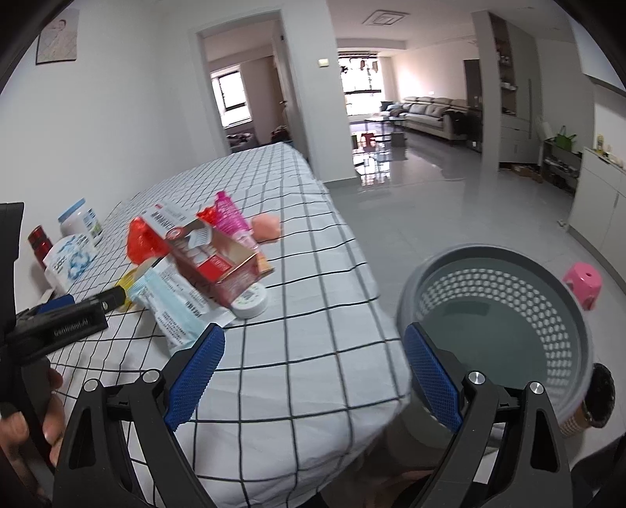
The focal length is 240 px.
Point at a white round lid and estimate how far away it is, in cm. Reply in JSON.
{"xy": [250, 301], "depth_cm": 22.2}
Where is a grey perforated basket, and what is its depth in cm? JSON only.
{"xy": [497, 312], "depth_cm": 30.3}
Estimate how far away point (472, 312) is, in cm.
32.9
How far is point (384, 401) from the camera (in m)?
0.14
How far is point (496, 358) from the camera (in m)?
0.29
